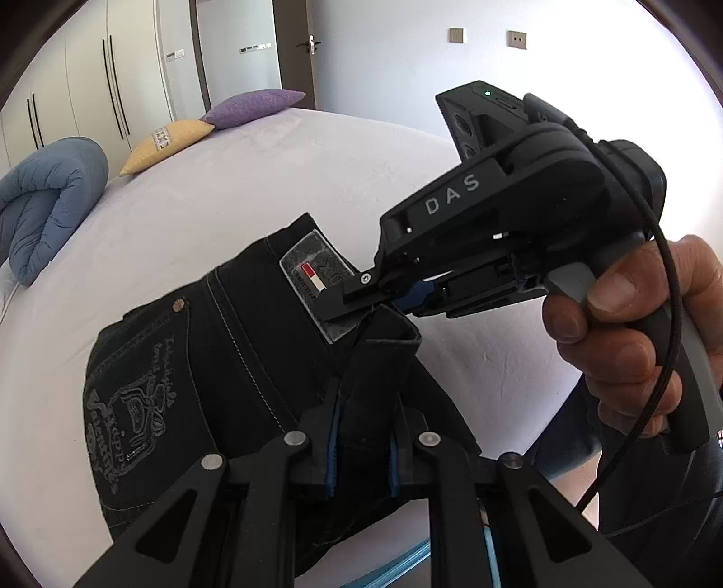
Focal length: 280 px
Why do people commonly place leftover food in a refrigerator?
Cold temperatures slow the growth of bacteria and keep the food fresh for longer.
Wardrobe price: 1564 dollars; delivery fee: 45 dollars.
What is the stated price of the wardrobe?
1564 dollars
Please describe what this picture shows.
A hand holds a black gripper device over a dark folded garment on a white bed, with pillows and a rolled blue-grey cover in the background.
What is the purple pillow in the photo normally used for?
It is normally used to support the head while a person rests or sleeps.
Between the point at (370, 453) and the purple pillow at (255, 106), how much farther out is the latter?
0.835 m.
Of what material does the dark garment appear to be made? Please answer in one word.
Fabric
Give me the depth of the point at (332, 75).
Looks like 1.618 m.
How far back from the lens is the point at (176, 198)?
It's 0.473 m away.
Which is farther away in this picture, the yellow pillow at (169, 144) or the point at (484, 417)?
It's the yellow pillow at (169, 144).
